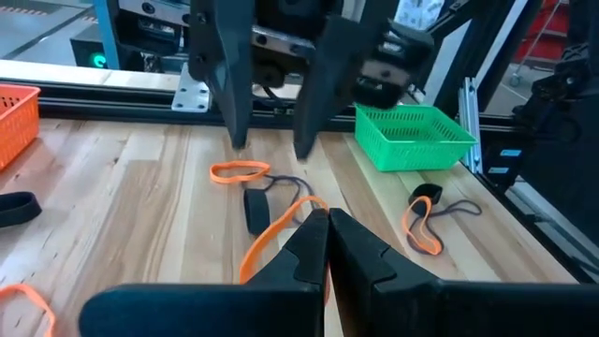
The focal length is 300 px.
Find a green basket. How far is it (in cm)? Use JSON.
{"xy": [396, 144], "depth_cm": 39.1}
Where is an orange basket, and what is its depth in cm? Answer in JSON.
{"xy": [20, 115], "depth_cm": 32.4}
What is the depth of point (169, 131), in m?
0.423
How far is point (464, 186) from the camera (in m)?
0.431
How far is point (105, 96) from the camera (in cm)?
44.4
